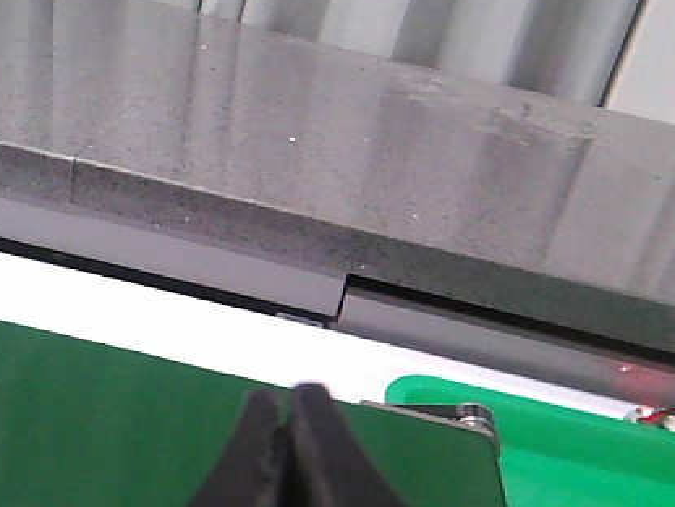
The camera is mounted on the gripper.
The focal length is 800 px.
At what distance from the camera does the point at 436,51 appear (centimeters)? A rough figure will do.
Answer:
118 centimeters
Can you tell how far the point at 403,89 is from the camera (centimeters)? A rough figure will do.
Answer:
101 centimeters
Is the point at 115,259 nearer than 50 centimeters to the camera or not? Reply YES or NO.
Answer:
NO
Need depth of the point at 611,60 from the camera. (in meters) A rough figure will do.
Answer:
1.15 meters
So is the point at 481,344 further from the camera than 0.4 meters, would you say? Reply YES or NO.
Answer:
YES
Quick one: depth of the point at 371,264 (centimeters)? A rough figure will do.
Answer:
61 centimeters
